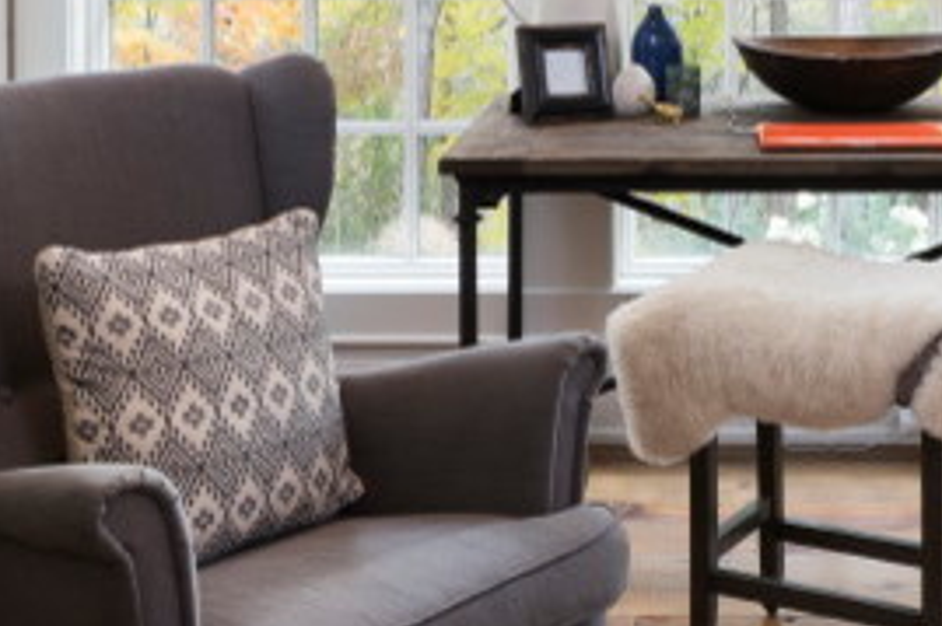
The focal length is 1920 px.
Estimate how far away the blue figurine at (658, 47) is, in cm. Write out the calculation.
Endpoints: (639, 20), (681, 96)
True span ~ 17.1 cm
Span in the image = sqrt((681 - 639)**2 + (96 - 20)**2) = 87 px
Distance from the camera = focal length * true span / span in the image = 1920 * 17.1 / 87 = 377.4 cm
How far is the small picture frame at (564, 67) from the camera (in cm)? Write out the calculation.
Endpoints: (516, 72), (614, 72)
True span ~ 18.7 cm
Span in the image = 614 - 516 = 98 px
Distance from the camera = focal length * true span / span in the image = 1920 * 18.7 / 98 = 366.4 cm
